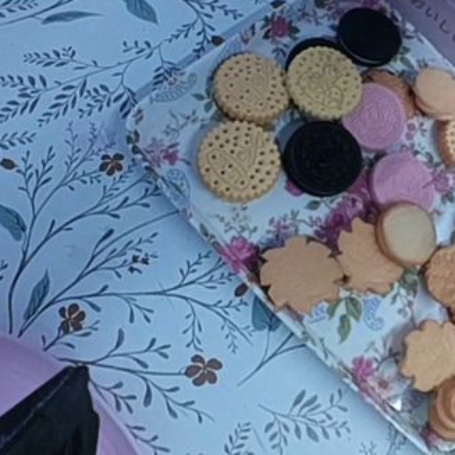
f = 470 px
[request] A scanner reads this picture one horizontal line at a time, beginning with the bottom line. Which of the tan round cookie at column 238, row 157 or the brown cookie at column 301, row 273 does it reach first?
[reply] the brown cookie
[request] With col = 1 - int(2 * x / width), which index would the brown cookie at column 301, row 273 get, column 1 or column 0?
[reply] column 0
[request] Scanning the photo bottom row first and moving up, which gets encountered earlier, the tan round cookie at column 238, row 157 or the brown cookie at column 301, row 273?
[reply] the brown cookie
